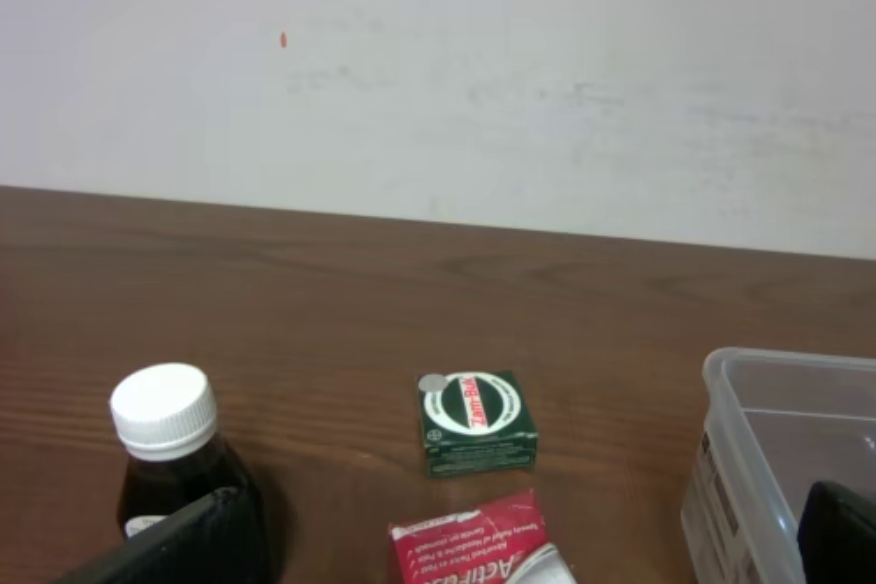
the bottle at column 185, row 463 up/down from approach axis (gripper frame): 6.2 centimetres down
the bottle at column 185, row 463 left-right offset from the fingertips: 11.4 centimetres left
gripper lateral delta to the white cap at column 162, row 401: 11.8 centimetres left
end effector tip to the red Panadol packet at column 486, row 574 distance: 15.5 centimetres
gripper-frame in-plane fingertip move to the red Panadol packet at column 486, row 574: 1.1 centimetres left, 12.6 centimetres down
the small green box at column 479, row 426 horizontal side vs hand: left
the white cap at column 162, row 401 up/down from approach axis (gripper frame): 3.9 centimetres down
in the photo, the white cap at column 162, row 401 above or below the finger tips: above
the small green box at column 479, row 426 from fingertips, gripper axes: 2.0 centimetres left, 12.6 centimetres down, 18.8 centimetres forward
